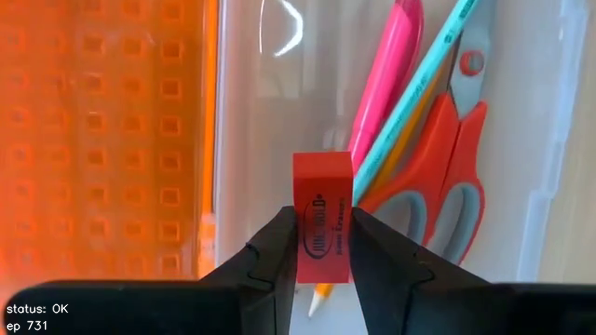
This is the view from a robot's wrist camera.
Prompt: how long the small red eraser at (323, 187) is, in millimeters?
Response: 47

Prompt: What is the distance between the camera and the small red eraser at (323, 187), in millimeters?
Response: 94

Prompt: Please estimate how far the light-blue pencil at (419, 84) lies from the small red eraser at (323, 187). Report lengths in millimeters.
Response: 69

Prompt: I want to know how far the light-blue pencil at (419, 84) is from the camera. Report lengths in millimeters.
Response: 127

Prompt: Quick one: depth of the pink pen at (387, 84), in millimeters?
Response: 130

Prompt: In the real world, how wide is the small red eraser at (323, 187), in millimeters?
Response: 17

